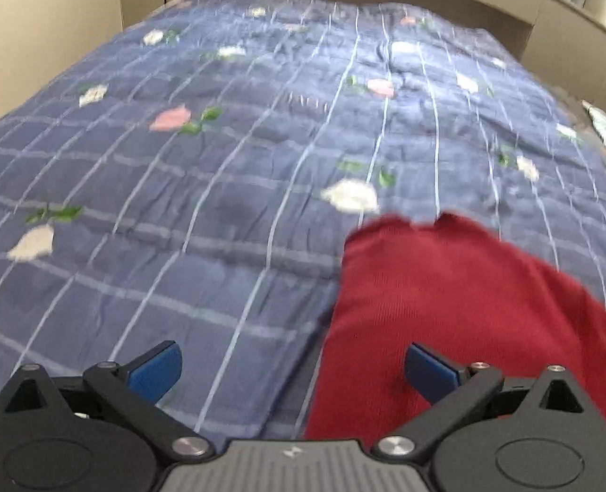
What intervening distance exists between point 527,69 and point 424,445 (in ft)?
5.75

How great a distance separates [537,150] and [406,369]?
0.46 m

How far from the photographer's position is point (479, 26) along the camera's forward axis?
1.23 meters

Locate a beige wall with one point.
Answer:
[7, 27]

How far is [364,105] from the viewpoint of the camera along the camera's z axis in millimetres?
438

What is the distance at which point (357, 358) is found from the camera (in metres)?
0.17

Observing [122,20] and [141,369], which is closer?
[141,369]

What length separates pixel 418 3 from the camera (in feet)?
4.06

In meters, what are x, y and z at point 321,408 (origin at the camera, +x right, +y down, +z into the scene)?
(0.010, 0.080, 0.159)

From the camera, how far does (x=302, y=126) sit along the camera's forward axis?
15.04 inches

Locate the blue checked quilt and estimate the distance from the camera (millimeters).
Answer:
(195, 196), 291 millimeters

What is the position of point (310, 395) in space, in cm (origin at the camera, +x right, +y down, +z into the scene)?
(0.5, 9.0, 19.8)

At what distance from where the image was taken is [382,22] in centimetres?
76.0

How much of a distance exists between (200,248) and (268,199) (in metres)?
0.07

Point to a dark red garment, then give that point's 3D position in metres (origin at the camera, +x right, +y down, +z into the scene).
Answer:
[470, 310], at (0.098, 0.037, 0.187)

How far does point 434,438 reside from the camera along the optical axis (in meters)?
0.06

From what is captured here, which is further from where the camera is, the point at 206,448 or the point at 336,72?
the point at 336,72

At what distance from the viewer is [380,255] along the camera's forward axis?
0.22 m

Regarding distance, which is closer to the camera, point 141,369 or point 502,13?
point 141,369

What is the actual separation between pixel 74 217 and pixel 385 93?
0.43 m
